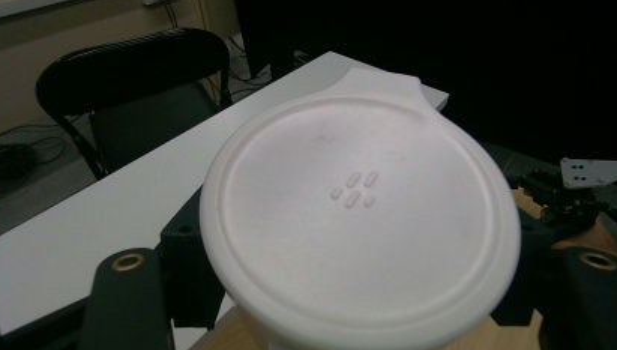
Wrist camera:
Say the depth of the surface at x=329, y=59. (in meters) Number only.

0.52

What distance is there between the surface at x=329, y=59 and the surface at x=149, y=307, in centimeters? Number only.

51

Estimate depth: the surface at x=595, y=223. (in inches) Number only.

19

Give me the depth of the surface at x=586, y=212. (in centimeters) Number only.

48

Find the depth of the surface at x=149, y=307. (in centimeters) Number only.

6

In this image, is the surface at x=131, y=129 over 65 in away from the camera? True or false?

false

